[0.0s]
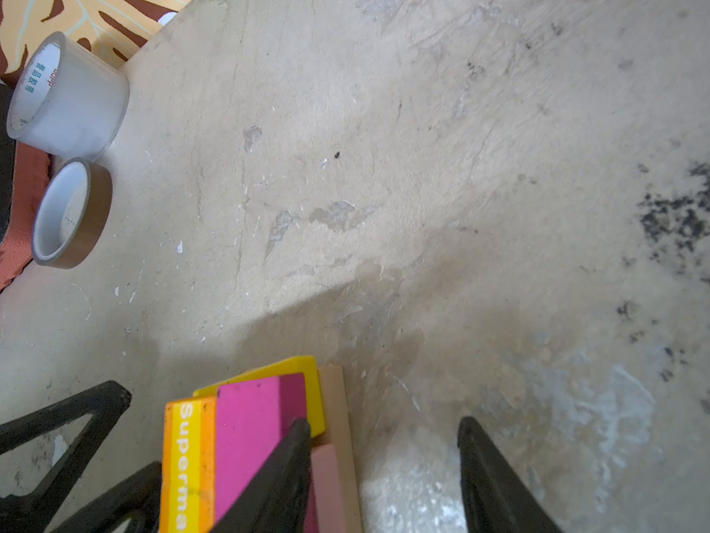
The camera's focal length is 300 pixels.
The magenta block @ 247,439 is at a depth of 0.10 meters.
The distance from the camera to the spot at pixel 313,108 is 0.18 meters.
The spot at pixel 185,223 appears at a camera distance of 0.22 meters.
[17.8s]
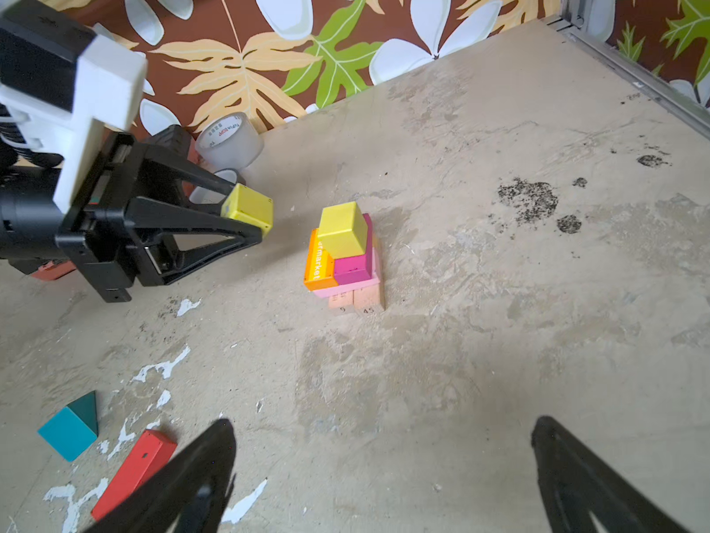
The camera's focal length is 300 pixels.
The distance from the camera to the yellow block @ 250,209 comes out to 0.23 meters.
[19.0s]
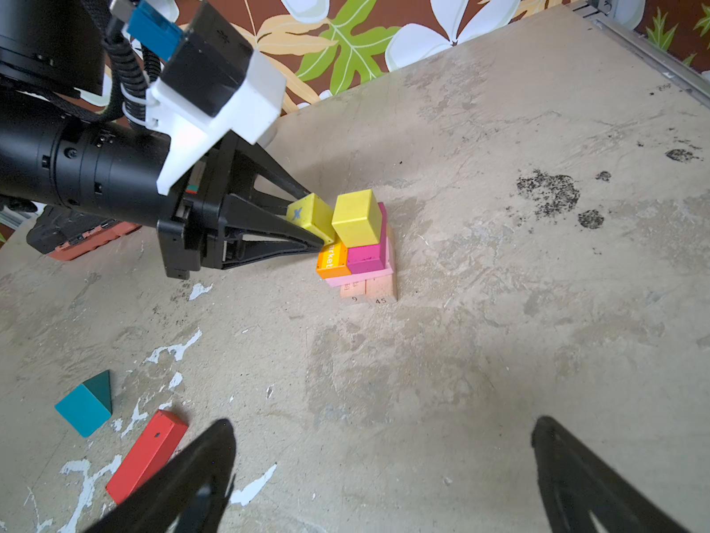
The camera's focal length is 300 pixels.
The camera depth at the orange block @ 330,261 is 0.25 meters.
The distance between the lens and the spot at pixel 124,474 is 0.26 meters.
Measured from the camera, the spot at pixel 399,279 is 0.27 meters away.
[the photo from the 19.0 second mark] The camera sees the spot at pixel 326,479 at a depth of 0.21 meters.
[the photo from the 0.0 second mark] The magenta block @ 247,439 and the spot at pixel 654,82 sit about 0.19 meters from each other.
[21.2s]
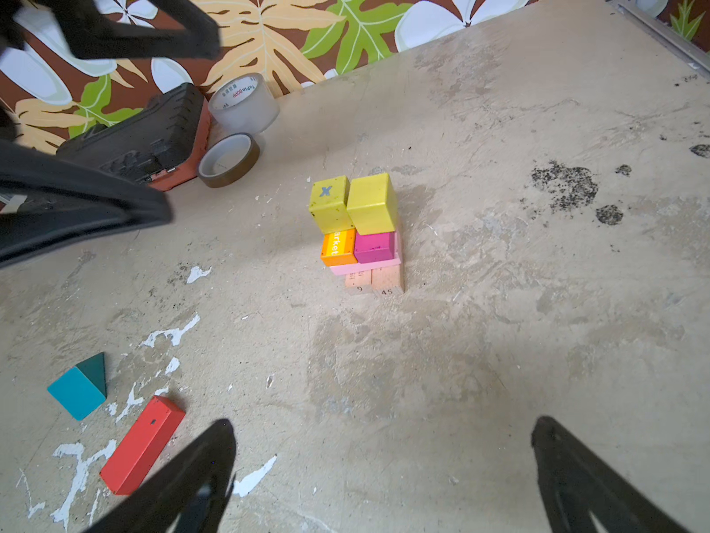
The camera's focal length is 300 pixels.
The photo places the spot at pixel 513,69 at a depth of 0.35 meters.
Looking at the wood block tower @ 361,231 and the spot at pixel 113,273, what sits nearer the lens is the wood block tower @ 361,231.
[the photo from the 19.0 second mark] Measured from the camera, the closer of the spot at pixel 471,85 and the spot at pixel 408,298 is the spot at pixel 408,298.
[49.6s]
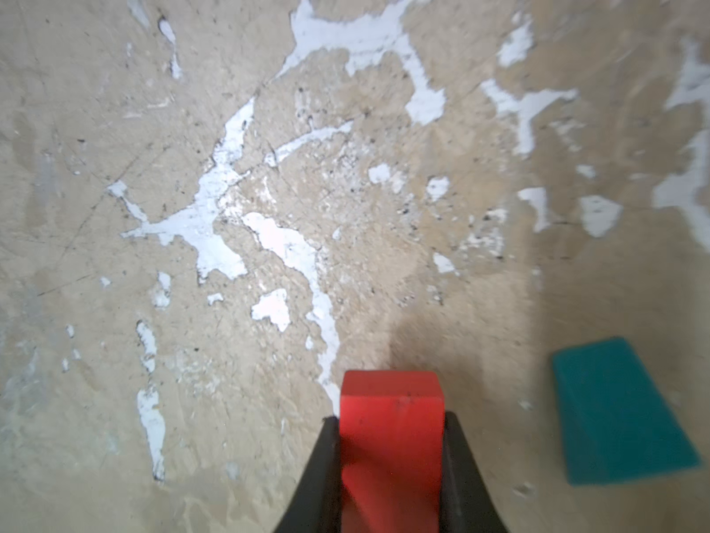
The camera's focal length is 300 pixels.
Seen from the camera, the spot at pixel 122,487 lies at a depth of 0.15 meters.
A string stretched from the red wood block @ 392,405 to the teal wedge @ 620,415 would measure 0.09 meters.
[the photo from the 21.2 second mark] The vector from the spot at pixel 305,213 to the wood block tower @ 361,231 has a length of 0.13 meters.
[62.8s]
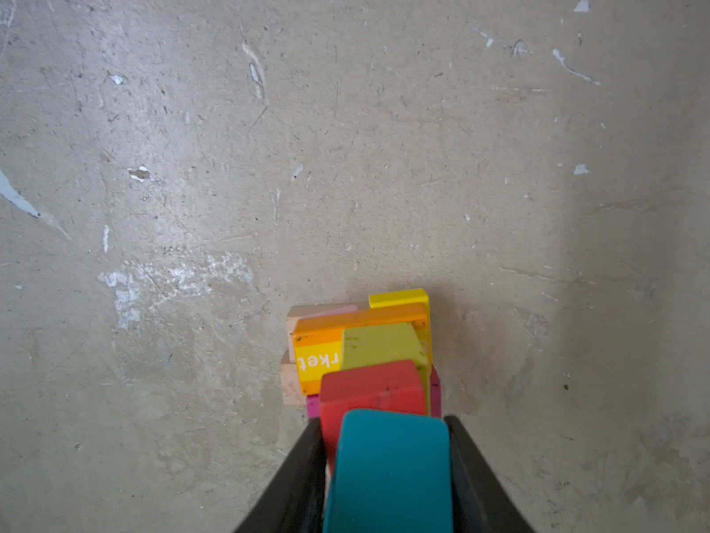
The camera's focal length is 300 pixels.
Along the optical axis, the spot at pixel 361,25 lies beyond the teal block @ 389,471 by 0.06 meters.
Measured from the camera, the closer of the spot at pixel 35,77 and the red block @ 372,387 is the red block @ 372,387.
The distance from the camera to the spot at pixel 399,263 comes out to 0.16 meters.
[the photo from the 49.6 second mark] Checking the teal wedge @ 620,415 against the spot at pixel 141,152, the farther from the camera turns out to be the spot at pixel 141,152.
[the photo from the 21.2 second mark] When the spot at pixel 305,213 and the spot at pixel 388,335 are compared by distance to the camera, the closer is the spot at pixel 388,335.
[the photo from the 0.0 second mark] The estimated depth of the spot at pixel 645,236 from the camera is 0.09 meters.
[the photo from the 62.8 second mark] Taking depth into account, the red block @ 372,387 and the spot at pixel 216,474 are 0.17 meters apart.
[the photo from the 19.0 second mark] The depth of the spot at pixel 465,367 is 0.21 meters.
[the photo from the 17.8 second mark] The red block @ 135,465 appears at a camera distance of 0.26 meters.
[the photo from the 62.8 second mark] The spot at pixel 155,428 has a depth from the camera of 0.19 meters.
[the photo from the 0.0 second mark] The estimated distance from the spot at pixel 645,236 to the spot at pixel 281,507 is 0.13 meters.
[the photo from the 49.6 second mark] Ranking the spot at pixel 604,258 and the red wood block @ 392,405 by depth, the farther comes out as the spot at pixel 604,258.
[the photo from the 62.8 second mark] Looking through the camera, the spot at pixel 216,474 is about 0.20 meters away.
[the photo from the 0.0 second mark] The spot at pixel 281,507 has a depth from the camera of 0.07 meters.
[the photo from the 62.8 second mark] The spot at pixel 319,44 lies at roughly 0.14 meters from the camera.
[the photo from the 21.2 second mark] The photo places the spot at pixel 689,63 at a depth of 0.27 meters.
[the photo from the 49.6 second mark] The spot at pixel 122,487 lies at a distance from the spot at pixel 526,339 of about 0.19 meters.
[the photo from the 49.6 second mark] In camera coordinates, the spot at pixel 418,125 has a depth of 0.11 meters.
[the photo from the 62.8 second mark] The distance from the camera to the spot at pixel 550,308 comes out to 0.17 meters.
